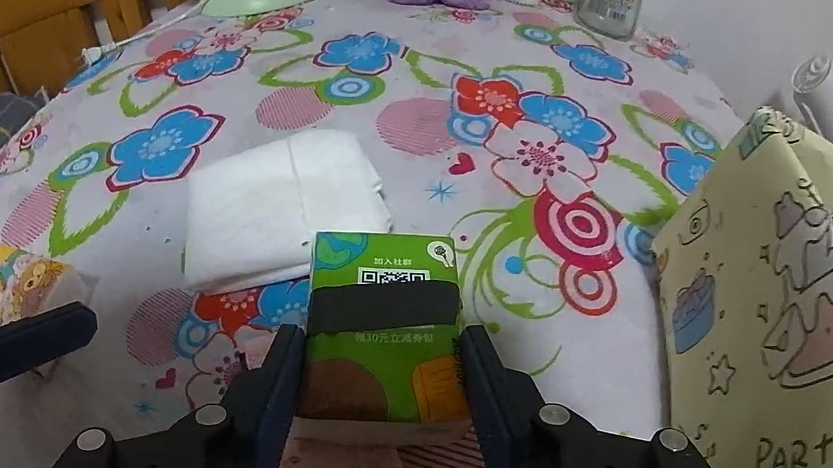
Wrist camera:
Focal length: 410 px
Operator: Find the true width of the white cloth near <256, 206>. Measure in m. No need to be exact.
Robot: 0.09 metres
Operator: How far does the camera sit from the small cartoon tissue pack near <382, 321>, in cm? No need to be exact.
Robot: 12 centimetres
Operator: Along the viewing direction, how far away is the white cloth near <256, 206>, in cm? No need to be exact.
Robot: 17 centimetres
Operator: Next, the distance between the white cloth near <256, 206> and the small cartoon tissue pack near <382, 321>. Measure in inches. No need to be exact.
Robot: 3 inches
